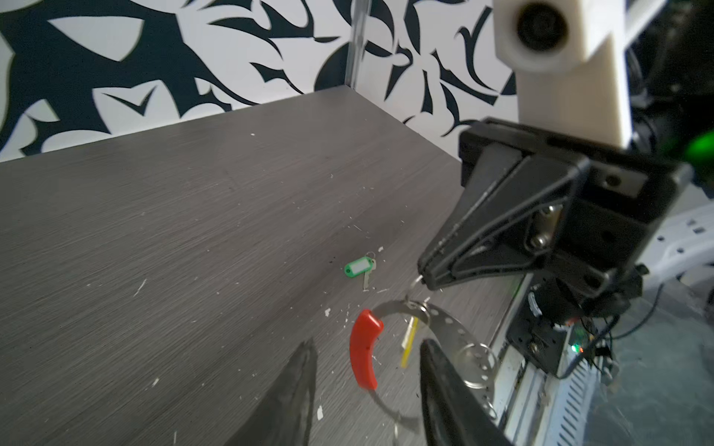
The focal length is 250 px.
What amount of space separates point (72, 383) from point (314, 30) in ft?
2.601

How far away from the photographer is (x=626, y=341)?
1.332 ft

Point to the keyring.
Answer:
[443, 322]

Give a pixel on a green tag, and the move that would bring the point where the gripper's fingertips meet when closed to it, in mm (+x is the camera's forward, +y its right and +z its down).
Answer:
[359,267], offset (304, -9, 30)

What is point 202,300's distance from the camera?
1.069 ft

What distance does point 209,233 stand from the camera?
1.280 feet

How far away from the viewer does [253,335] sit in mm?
311

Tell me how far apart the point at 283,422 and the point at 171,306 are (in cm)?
34.4

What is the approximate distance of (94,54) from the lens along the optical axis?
430 millimetres

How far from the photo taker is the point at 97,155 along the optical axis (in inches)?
17.54

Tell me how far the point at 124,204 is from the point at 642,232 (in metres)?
0.582

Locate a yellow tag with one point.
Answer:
[410, 340]

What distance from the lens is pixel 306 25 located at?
2.216ft

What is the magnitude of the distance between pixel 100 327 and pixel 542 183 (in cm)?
44.4

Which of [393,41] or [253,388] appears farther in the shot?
[393,41]

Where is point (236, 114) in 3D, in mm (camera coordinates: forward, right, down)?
(617, -321, -229)

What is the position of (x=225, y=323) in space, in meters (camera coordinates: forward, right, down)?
(0.313, -0.177, 0.130)

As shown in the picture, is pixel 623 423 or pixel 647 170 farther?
pixel 623 423

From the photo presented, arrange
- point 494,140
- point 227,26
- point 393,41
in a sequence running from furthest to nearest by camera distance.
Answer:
1. point 393,41
2. point 227,26
3. point 494,140

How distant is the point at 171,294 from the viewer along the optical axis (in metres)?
0.323
